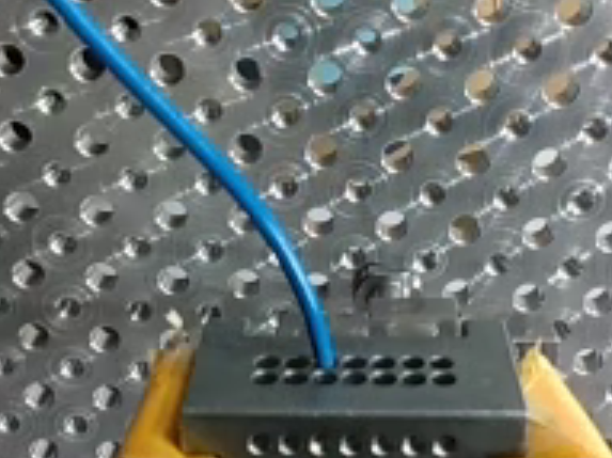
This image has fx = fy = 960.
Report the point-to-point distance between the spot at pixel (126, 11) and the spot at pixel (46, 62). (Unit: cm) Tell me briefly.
Close to 2.5 centimetres.
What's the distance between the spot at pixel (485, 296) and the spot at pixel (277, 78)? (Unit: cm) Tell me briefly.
~8.5 centimetres
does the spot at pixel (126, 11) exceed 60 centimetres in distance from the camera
No.
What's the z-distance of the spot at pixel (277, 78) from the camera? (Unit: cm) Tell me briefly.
It's about 24.8 centimetres away.
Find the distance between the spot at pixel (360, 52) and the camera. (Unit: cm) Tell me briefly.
It's roughly 24.4 centimetres from the lens.
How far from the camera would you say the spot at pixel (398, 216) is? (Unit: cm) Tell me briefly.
About 26.3 centimetres from the camera.
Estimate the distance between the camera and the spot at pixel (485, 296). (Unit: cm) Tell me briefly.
About 27.1 centimetres from the camera.
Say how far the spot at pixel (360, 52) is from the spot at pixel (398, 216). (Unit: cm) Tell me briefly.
Roughly 4.6 centimetres.
